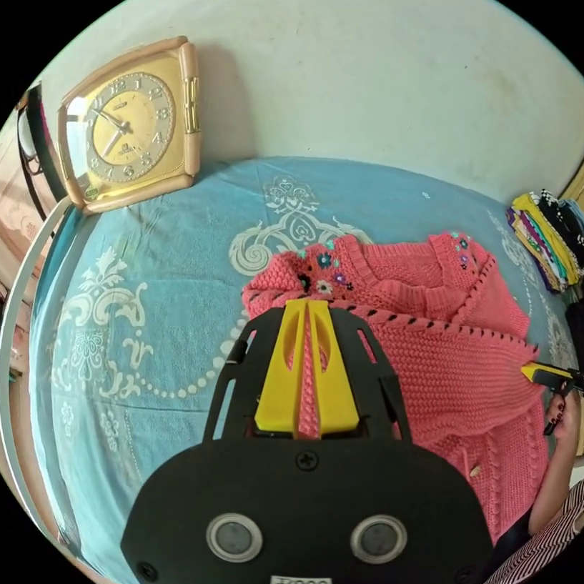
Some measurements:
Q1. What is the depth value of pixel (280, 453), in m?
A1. Around 0.045 metres

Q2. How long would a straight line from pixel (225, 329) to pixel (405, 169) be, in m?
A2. Around 0.706 metres

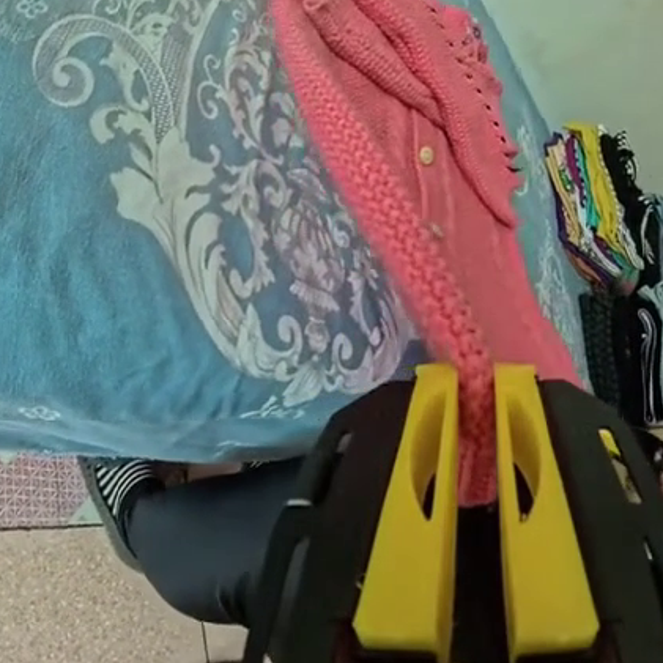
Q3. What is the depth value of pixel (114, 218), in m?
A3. Around 0.220 metres

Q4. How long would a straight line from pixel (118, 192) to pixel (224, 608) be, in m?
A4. Around 0.389 metres

